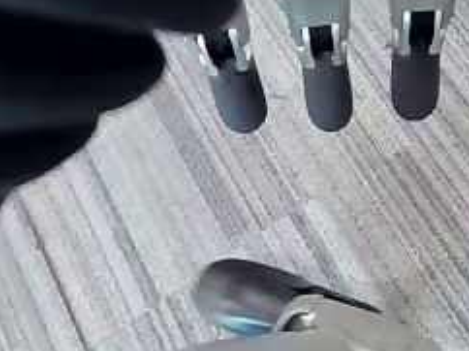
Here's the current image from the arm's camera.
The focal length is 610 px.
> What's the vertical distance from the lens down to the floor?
57.5 cm
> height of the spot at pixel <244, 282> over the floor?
10.3 cm
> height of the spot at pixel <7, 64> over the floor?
52.4 cm
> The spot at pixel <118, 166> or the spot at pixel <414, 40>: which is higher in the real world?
The spot at pixel <414, 40>
